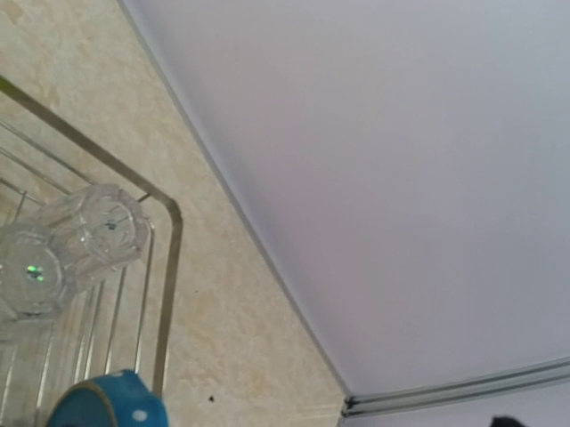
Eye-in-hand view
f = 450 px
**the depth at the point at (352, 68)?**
~584 mm.

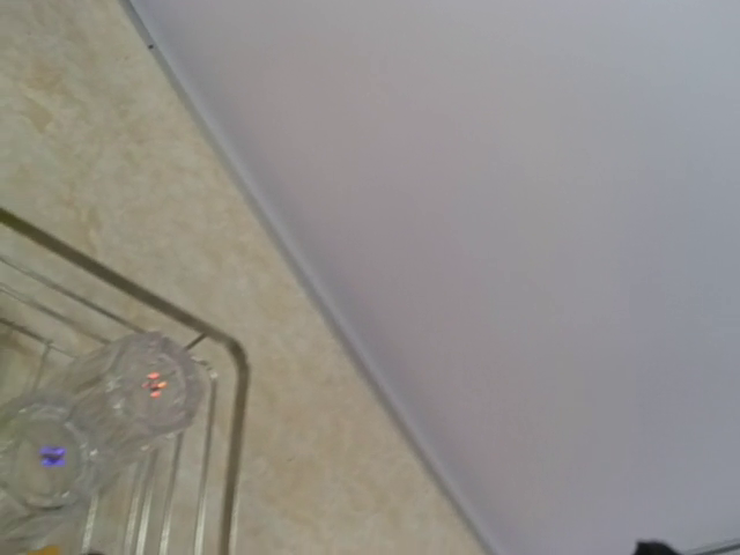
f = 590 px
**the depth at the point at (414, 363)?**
~708 mm.

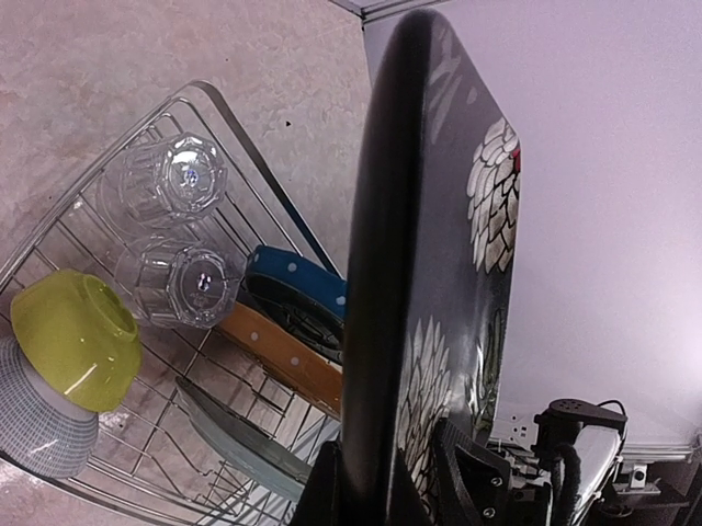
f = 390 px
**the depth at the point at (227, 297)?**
~294 mm.

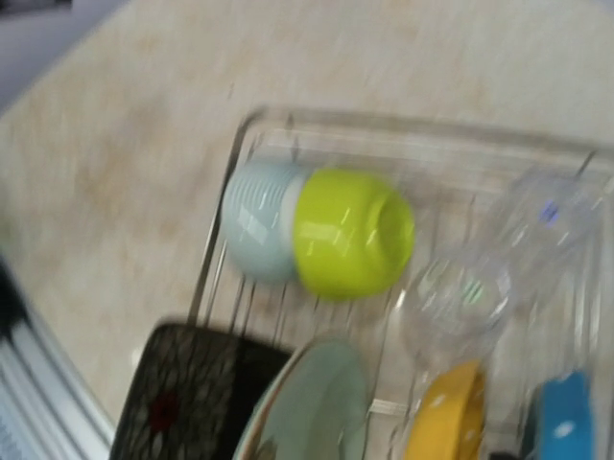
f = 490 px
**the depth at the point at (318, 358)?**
~285 mm.

